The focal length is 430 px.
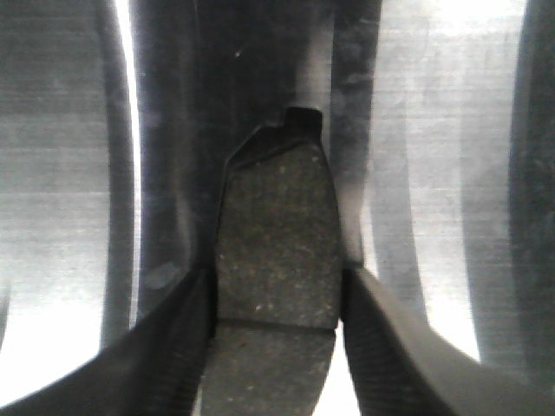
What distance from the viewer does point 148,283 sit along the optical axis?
0.421 ft

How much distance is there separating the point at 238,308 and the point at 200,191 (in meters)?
0.03

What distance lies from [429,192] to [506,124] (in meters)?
0.03

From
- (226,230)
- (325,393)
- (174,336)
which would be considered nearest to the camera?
(174,336)

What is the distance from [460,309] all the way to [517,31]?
0.260 feet

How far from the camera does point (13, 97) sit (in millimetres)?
115

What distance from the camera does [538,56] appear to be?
0.356 feet

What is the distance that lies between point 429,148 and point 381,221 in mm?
24

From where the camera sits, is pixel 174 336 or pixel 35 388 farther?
pixel 35 388

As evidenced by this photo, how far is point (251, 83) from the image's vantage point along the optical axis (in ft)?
0.36

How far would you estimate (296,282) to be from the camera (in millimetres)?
110

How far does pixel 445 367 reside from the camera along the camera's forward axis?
0.08m

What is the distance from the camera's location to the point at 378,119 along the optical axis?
4.48 inches

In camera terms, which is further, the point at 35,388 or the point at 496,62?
the point at 35,388

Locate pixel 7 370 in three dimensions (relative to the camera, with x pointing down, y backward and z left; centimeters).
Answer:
(5.6, -13.6, 8.5)

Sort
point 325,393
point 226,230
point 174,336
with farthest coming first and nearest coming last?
point 325,393, point 226,230, point 174,336

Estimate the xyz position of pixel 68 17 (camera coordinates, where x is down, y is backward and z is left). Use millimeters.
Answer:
(-44, -108, 52)

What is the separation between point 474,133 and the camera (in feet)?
0.38

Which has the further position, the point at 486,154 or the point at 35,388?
the point at 35,388

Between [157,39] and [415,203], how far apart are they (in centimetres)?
8.2

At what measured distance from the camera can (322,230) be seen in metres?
0.11

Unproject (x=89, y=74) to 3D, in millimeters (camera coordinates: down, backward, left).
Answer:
(-31, -112, 48)

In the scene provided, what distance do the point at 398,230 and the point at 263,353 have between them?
0.169 ft
